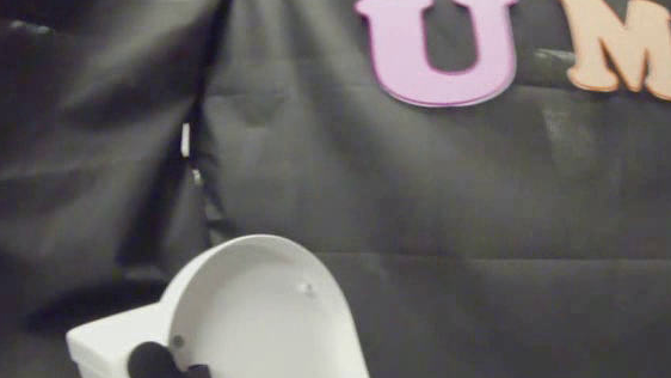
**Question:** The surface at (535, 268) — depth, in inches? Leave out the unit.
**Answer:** 24.9

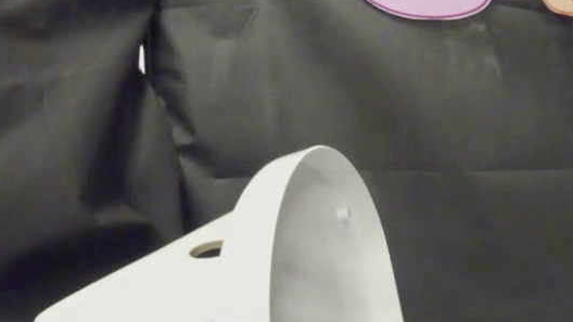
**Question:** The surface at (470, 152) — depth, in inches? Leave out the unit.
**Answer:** 22.7

